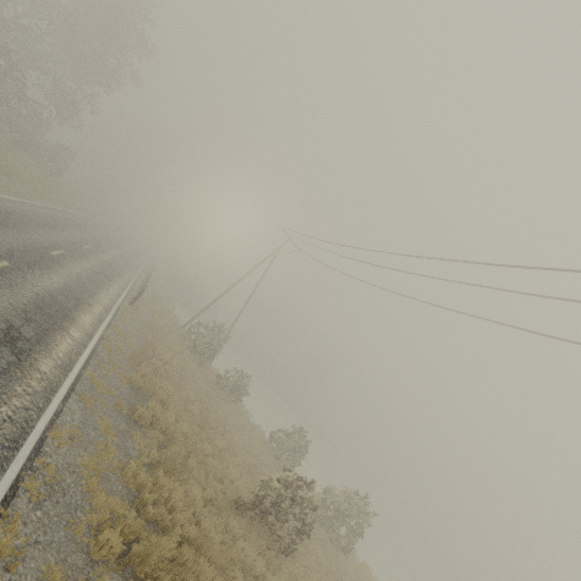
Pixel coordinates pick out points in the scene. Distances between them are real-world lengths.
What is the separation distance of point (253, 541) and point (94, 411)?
18.9 ft

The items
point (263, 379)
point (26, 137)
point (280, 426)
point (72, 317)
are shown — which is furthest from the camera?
point (263, 379)

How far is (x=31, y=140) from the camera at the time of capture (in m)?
34.7

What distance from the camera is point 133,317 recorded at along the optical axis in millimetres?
22108

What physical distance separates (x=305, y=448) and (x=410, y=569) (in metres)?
27.0

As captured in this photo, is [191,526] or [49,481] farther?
[191,526]

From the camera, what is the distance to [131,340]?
17.7m

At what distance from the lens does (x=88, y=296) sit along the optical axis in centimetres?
1708

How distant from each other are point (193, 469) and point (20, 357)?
19.5 feet

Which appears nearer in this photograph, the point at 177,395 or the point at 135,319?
the point at 177,395

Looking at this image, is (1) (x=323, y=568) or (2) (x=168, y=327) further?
(2) (x=168, y=327)

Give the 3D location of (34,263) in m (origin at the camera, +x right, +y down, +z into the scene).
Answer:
(-9.51, -0.99, 14.48)

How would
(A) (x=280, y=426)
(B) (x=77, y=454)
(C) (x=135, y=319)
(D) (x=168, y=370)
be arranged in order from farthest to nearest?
(A) (x=280, y=426) > (C) (x=135, y=319) > (D) (x=168, y=370) > (B) (x=77, y=454)

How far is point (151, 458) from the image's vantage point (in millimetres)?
10764
